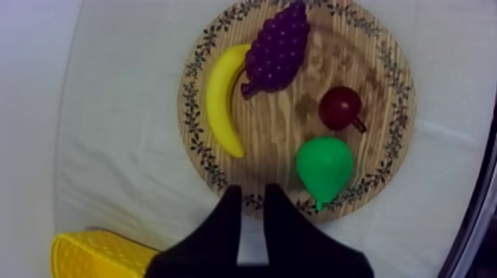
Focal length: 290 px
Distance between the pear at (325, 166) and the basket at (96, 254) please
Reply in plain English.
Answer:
I get 34.6 cm.
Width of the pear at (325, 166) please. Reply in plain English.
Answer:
It's about 7.0 cm across.
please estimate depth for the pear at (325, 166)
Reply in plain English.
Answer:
Its depth is about 33.2 cm.
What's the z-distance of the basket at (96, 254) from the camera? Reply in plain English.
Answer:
Close to 35.6 cm.
